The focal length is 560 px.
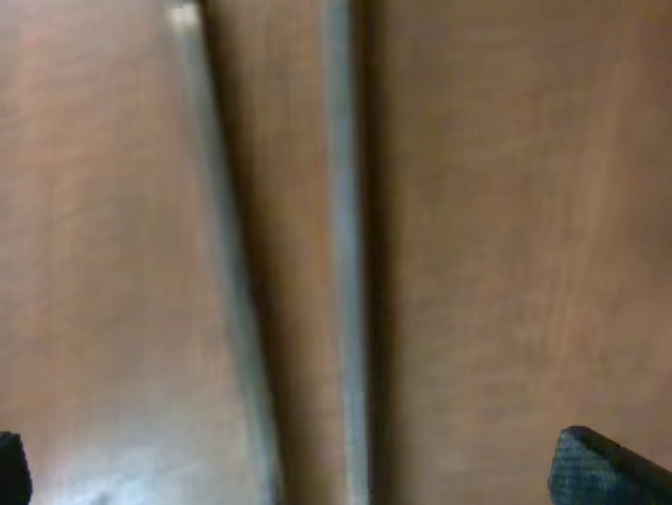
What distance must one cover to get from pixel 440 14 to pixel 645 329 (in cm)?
8.5

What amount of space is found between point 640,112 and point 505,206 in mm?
33

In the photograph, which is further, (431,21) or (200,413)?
(200,413)

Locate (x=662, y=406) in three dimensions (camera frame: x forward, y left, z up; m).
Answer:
(0.137, -0.078, -0.037)

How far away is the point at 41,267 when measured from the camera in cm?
13.2

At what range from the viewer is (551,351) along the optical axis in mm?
134

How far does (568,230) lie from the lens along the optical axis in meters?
0.128

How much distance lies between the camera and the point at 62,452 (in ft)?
0.468

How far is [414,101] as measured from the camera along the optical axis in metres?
0.122

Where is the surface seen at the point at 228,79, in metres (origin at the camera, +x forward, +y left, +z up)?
(0.121, 0.024, 0.038)

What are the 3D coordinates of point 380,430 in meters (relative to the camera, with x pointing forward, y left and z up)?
(0.140, -0.011, -0.045)

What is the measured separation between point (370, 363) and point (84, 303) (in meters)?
0.072

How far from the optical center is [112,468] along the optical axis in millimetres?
144

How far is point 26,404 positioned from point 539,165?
14.0cm

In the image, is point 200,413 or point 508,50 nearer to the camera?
point 508,50

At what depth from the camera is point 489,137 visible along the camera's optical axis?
0.124 m

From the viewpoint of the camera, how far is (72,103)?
123 mm

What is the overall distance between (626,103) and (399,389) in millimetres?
81

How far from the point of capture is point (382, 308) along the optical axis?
13.3cm
